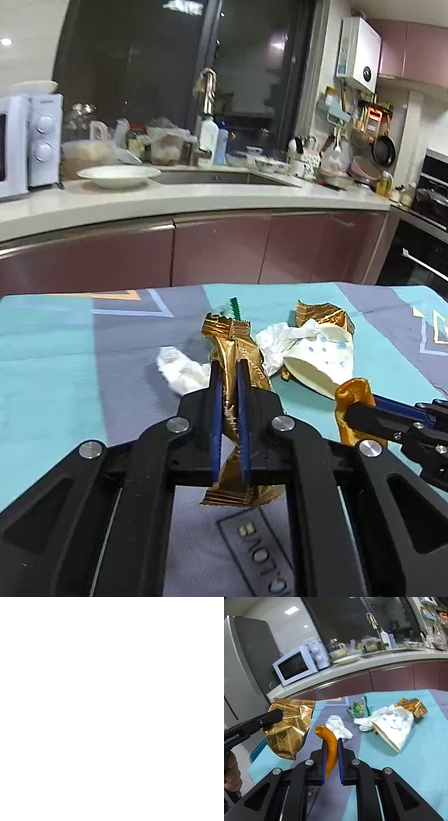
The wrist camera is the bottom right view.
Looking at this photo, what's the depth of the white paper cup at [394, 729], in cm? 18 cm
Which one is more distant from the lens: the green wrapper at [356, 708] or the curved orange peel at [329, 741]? The green wrapper
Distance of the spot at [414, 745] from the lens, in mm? 163 mm
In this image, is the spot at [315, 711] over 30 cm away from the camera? Yes
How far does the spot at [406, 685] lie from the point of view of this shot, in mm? 614 mm
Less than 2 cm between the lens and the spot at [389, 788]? No
